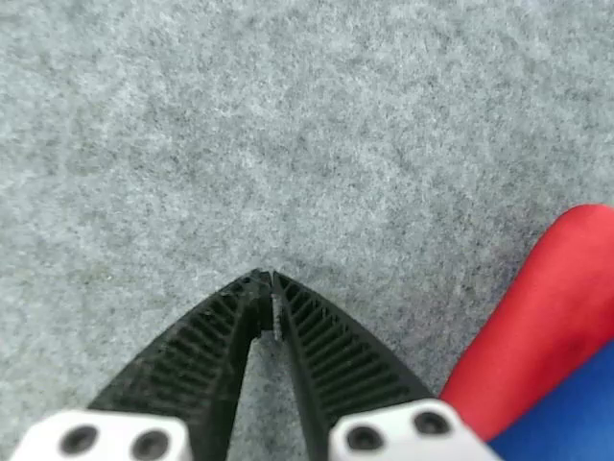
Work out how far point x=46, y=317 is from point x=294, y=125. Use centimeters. 9 centimeters
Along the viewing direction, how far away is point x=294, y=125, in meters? 0.14 meters
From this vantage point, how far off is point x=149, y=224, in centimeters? 13 centimeters
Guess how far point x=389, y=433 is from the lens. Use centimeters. 7 centimeters
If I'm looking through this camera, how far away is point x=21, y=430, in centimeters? 13 centimeters
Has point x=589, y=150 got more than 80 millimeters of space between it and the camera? yep
